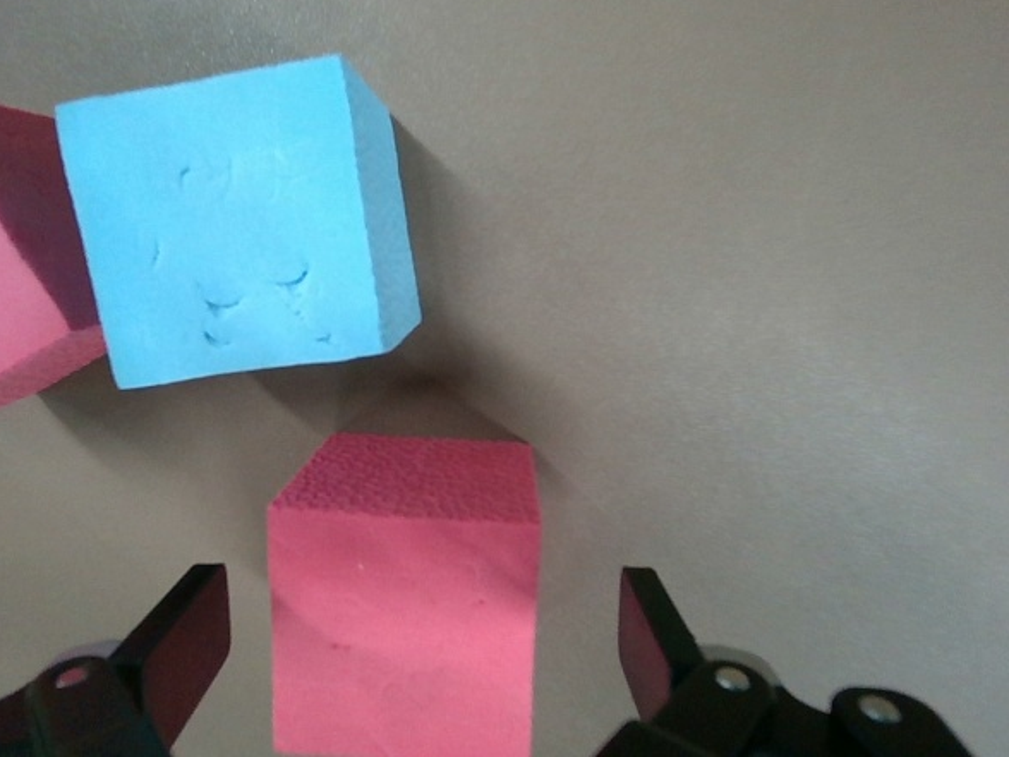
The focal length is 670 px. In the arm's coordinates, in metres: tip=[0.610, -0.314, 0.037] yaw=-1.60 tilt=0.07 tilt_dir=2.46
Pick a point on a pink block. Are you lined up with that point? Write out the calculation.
Pink block: pixel (404, 538)
Going straight down, the gripper lands at: (423, 603)
Gap right in the image ≈ -0.001 m
Gap up in the image ≈ 0.025 m
Image right, in the arm's axes = (cos(yaw), sin(yaw)) = (cos(-1.60), sin(-1.60)) = (-0.029, -1.000)
Image up, in the arm's axes = (-sin(yaw), cos(yaw)) = (1.000, -0.029)
Move = gap right × image right + gap up × image up = -0.001 × (-0.029, -1.000) + 0.025 × (1.000, -0.029) = (0.025, 0.000) m
New position = tip + move = (0.610, -0.314) + (0.025, 0.000) = (0.635, -0.314) m
Distance to move = √(0.025² + 0.000²) = 0.025 m
Lined up (within 0.02 m)? 0.025 ≥ 0.02, so no
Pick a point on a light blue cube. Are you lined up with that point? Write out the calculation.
Light blue cube: pixel (241, 211)
Going straight down, the gripper lands at: (423, 603)
Gap right in the image ≈ -0.033 m
Gap up in the image ≈ 0.095 m
Image right, in the arm's axes = (cos(yaw), sin(yaw)) = (cos(-1.60), sin(-1.60)) = (-0.029, -1.000)
Image up, in the arm's axes = (-sin(yaw), cos(yaw)) = (1.000, -0.029)
Move = gap right × image right + gap up × image up = -0.033 × (-0.029, -1.000) + 0.095 × (1.000, -0.029) = (0.096, 0.030) m
New position = tip + move = (0.610, -0.314) + (0.096, 0.030) = (0.706, -0.284) m
Distance to move = √(0.096² + 0.030²) = 0.101 m
Lined up (within 0.02 m)? 0.101 ≥ 0.02, so no
